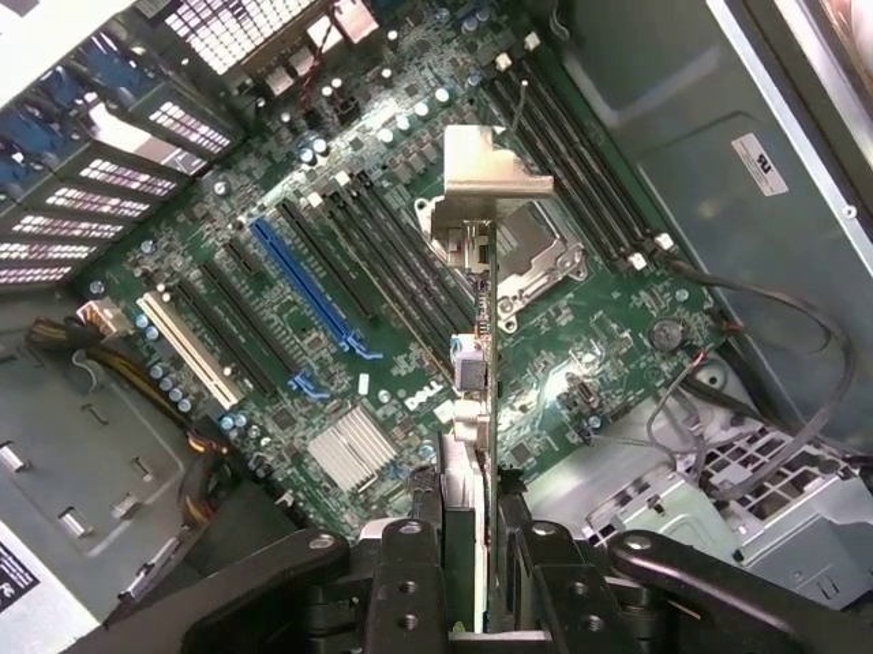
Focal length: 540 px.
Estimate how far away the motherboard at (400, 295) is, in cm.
33.9
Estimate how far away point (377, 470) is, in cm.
35.3
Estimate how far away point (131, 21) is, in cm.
19.2
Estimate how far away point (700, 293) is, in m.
0.349
